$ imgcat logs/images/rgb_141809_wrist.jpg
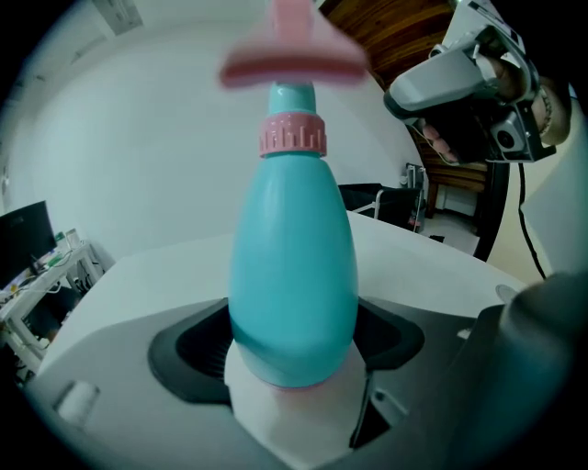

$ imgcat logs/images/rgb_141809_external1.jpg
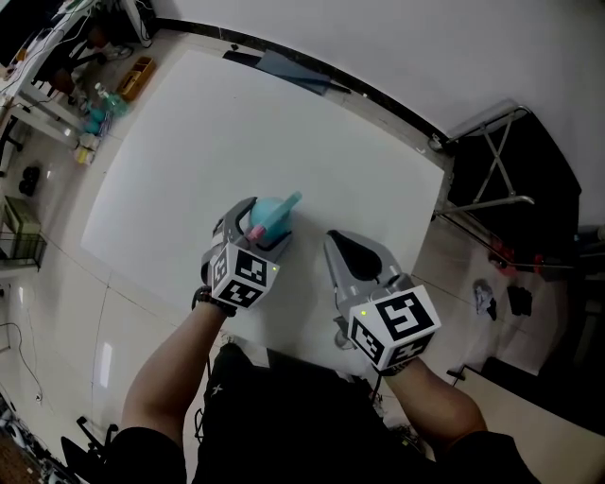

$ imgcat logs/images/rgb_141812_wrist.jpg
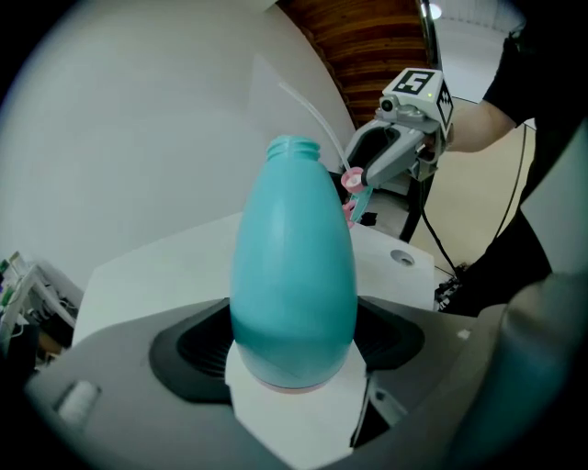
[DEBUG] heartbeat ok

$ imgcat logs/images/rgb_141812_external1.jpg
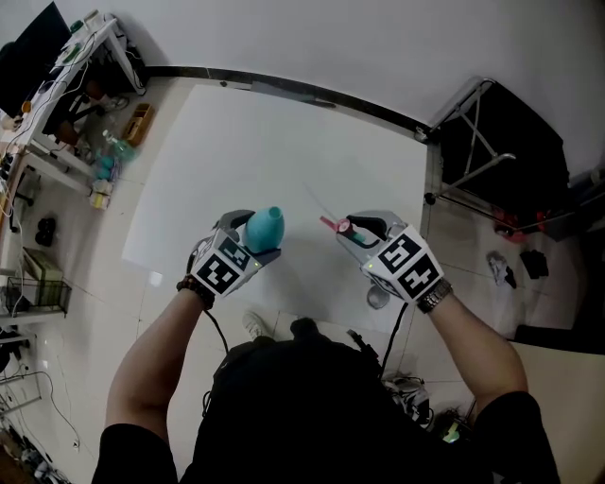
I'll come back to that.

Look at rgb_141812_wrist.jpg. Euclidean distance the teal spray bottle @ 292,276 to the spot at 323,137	192.5 cm
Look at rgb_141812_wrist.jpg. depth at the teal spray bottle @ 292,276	5.3 cm
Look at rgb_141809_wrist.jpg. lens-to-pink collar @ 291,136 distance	5.3 cm
